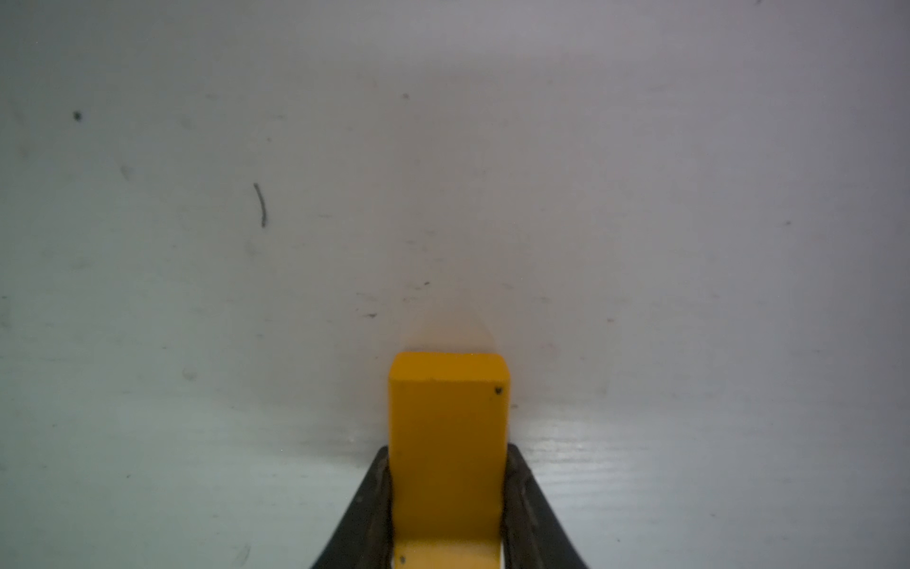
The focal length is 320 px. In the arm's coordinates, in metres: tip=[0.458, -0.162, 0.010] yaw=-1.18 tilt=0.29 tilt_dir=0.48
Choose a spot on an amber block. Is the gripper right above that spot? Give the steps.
Amber block: pixel (448, 417)
Going straight down, the gripper lands at: (450, 461)
Error right in the image ≈ 0.000 m
Error up in the image ≈ 0.023 m
Image right, in the arm's axes = (cos(yaw), sin(yaw)) = (cos(-1.18), sin(-1.18)) = (0.381, -0.925)
Image up, in the arm's axes = (-sin(yaw), cos(yaw)) = (0.925, 0.381)
Move = error right × image right + error up × image up = 0.000 × (0.381, -0.925) + 0.023 × (0.925, 0.381) = (0.021, 0.009) m
Goal = tip + move = (0.458, -0.162) + (0.021, 0.009) = (0.479, -0.153) m
Distance to move = √(0.021² + 0.009²) = 0.023 m
Lined up (within 0.02 m)? 0.023 ≥ 0.02, so no
